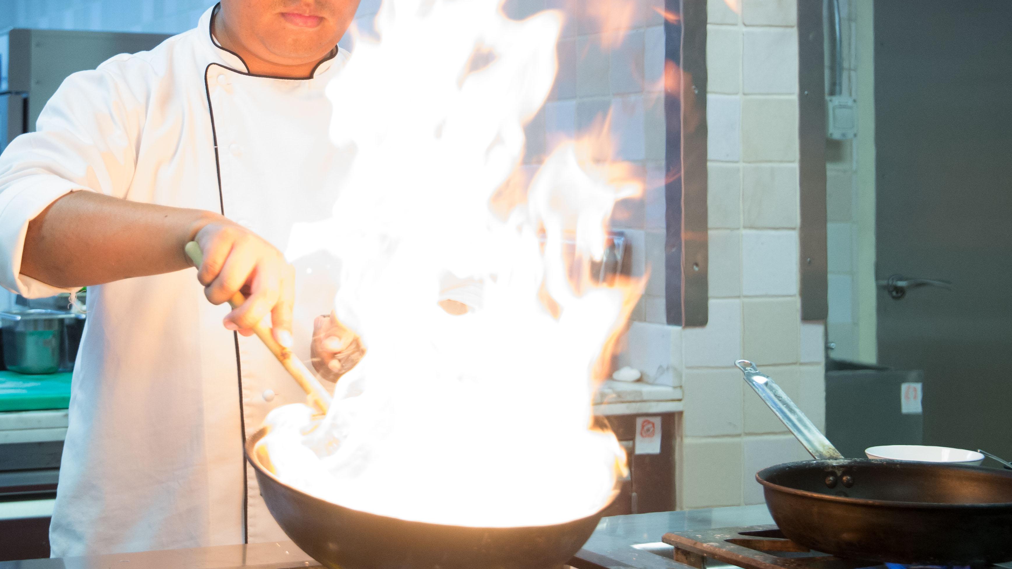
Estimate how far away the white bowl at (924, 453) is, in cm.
150.3
